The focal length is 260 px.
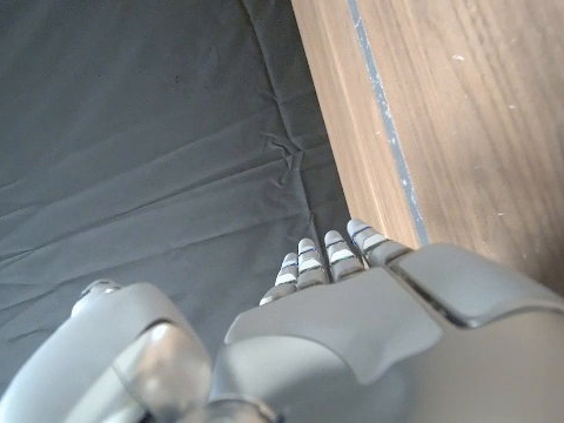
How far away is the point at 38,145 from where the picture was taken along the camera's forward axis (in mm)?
598

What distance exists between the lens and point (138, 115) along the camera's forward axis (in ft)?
1.898

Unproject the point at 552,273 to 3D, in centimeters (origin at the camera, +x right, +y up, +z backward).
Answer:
(12.0, -2.5, -12.0)

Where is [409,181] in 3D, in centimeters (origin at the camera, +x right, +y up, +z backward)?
(10.9, 2.3, -23.1)

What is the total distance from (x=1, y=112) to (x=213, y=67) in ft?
1.791

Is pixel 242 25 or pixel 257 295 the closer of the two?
pixel 257 295

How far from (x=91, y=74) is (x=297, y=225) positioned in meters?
0.587

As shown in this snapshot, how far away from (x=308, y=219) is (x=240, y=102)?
0.881 ft

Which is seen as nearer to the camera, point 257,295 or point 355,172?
point 355,172

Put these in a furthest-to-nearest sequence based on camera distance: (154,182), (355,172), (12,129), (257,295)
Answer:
(12,129)
(154,182)
(257,295)
(355,172)

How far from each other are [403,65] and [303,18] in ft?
1.140

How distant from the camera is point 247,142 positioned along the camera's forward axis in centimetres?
54.1

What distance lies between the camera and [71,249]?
0.552 metres

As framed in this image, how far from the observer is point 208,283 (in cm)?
51.5

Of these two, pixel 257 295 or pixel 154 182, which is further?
pixel 154 182

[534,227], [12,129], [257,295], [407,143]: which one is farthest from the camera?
[12,129]

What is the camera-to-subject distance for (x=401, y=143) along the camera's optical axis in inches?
9.01

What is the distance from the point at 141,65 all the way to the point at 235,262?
47.0cm

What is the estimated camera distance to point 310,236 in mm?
505

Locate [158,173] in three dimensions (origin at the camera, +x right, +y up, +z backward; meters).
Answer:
(-0.268, 0.075, -0.555)

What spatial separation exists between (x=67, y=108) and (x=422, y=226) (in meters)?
0.765

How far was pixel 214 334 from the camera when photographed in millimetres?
501

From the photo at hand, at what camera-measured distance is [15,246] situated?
0.567 metres
